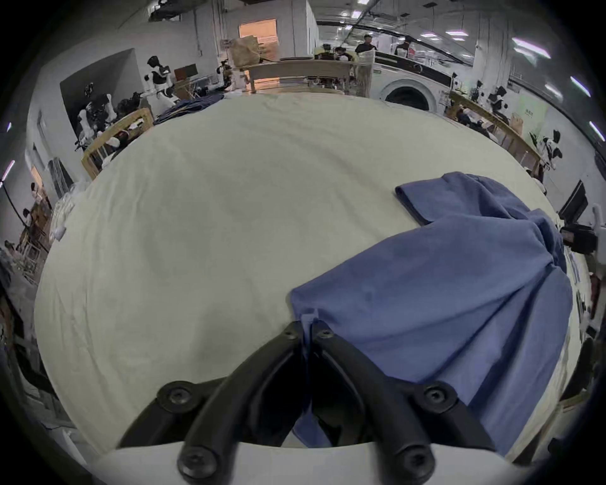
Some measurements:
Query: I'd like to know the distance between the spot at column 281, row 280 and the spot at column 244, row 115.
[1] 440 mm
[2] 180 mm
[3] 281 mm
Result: [1]
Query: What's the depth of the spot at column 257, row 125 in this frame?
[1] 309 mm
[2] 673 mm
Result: [1]
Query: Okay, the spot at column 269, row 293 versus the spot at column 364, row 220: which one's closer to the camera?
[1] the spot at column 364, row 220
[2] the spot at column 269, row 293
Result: [2]
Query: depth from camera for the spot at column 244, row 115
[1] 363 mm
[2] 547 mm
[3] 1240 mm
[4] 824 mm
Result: [1]
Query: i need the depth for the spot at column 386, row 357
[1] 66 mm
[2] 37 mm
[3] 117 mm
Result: [3]
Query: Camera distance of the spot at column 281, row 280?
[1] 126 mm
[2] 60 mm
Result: [1]
